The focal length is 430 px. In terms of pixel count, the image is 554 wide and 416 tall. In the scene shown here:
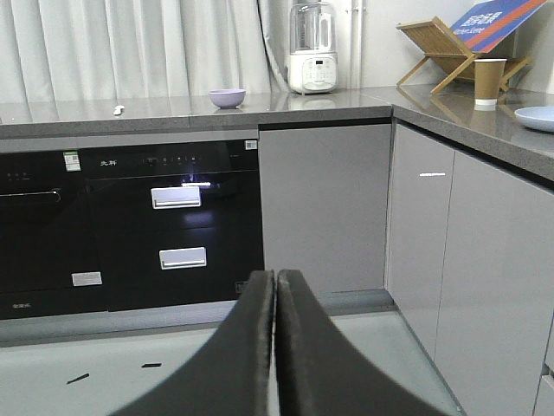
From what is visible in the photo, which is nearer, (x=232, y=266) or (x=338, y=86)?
(x=232, y=266)

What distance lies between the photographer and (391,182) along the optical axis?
60.11 inches

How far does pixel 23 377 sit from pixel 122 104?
1051 mm

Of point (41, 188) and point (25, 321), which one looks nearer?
point (41, 188)

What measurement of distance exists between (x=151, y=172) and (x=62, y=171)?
28.4cm

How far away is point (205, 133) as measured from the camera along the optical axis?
1440 millimetres

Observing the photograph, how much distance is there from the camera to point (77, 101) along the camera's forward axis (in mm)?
1892

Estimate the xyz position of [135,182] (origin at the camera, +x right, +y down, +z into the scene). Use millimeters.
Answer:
(-479, -41, 1475)

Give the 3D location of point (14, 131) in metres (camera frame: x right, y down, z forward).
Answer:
(-0.823, -0.198, 1.372)

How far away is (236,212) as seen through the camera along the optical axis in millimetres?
1547

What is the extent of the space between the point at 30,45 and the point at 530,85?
2043 mm

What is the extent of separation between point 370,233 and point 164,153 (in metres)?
0.79

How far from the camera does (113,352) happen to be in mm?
1575

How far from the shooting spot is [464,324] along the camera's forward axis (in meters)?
1.08

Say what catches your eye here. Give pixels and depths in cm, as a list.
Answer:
- smooth plastic bowl [228, 97]: 148.5 cm
- dish rack [437, 42]: 169.6 cm
- tabletop [329, 104]: 153.9 cm
- cabinet doors [325, 208]: 156.5 cm
- brown paper cup [489, 81]: 127.7 cm

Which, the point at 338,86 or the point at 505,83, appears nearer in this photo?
the point at 505,83

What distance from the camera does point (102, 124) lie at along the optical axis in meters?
1.39

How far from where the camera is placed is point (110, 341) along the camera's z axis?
163.7cm
